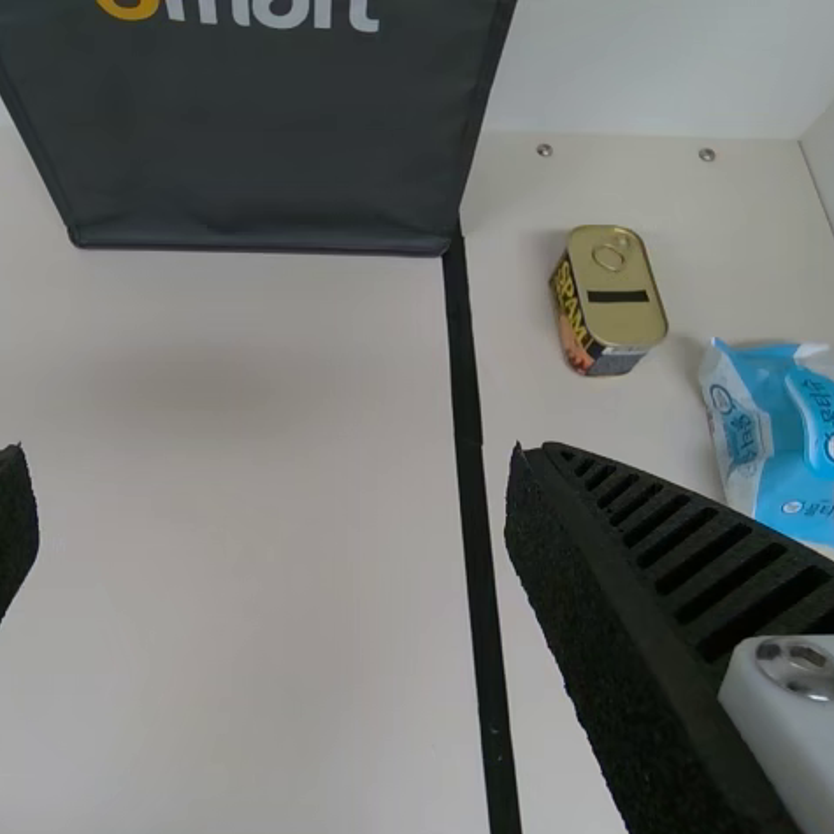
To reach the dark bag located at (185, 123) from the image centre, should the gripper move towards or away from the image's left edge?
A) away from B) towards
B
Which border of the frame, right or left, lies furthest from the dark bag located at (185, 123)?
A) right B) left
A
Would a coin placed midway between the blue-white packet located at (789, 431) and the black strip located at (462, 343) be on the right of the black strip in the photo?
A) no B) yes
B
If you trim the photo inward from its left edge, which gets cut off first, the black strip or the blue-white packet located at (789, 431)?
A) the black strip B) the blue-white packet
A
